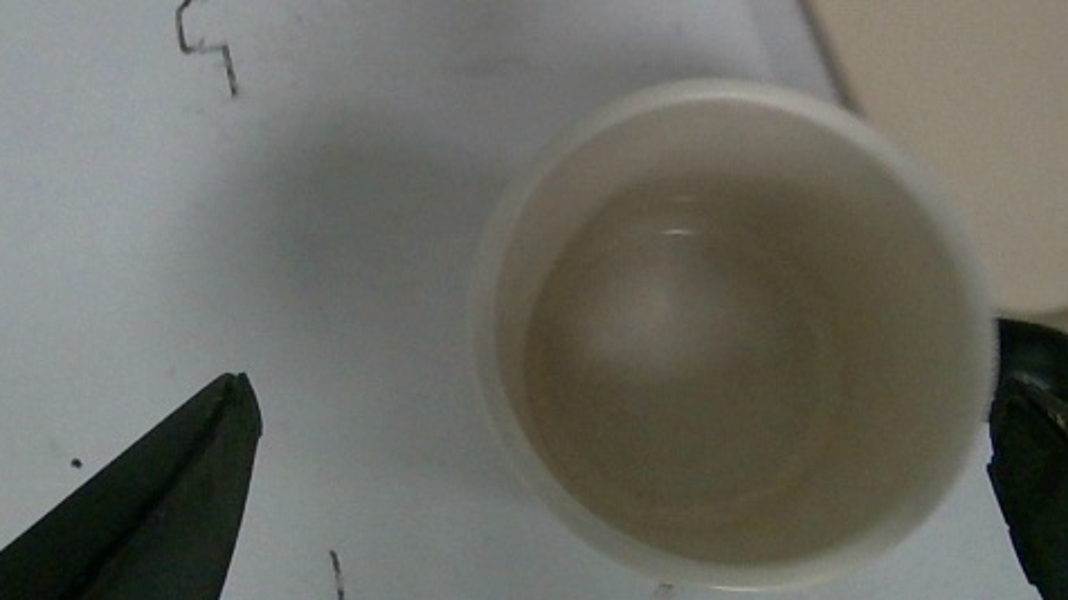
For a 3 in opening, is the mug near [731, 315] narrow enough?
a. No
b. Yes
a

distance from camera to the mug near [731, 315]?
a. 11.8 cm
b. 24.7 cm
b

